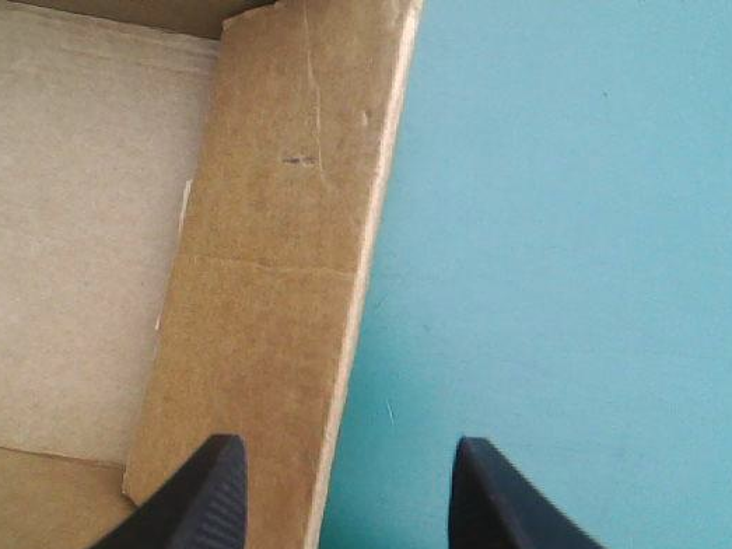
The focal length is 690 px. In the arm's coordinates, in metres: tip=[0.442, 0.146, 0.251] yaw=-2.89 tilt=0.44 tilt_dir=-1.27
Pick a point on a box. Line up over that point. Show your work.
Box: pixel (60, 378)
Going straight down, the gripper lands at: (352, 413)
Error right in the picture ≈ -0.115 m
Error up in the picture ≈ 0.012 m
Picture right, in the arm's axes = (cos(yaw), sin(yaw)) = (cos(-2.89), sin(-2.89)) = (-0.969, -0.249)
Picture up, in the arm's axes = (-sin(yaw), cos(yaw)) = (0.249, -0.969)
Move = error right * picture right + error up * picture up = -0.115 * (-0.969, -0.249) + 0.012 * (0.249, -0.969) = (0.114, 0.017) m
Goal = tip + move = (0.442, 0.146) + (0.114, 0.017) = (0.556, 0.163) m
Distance to move = sqrt(0.114^2 + 0.017^2) = 0.115 m
Lined up already (within 0.02 m)? 0.115 >= 0.02, so no
